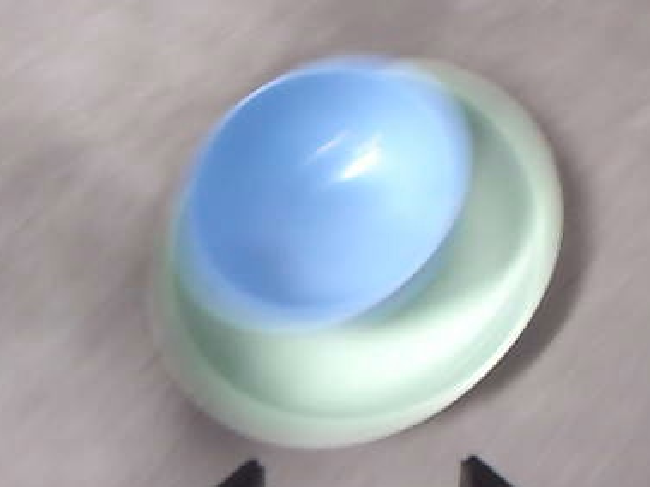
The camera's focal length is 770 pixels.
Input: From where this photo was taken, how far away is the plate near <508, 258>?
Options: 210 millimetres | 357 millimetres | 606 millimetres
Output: 357 millimetres
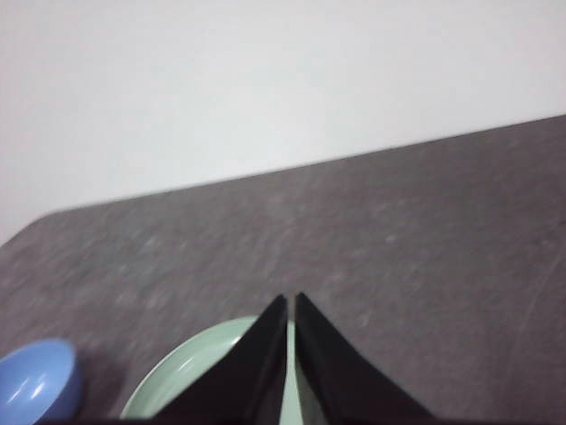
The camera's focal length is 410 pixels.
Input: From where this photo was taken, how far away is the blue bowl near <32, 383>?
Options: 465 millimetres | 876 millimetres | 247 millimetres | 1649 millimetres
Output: 465 millimetres
